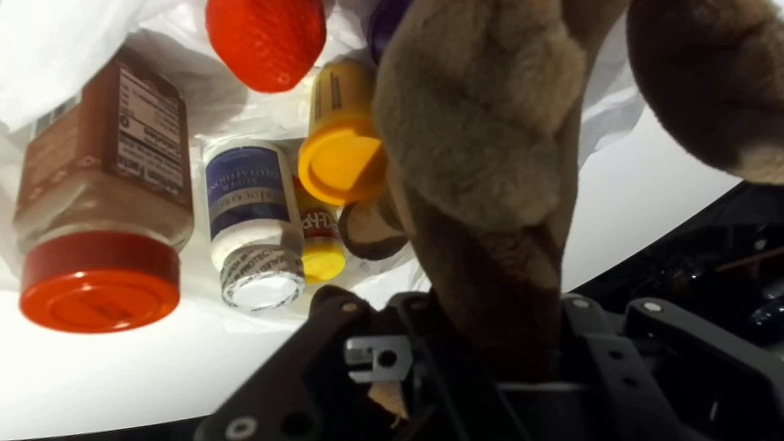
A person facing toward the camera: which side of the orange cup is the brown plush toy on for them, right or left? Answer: left
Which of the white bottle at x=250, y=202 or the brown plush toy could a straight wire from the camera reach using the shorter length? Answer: the brown plush toy
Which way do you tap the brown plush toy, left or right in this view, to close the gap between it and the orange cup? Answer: left
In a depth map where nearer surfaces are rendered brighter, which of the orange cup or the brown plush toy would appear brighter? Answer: the brown plush toy
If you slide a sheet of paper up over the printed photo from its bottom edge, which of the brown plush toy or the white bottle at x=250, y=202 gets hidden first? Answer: the white bottle
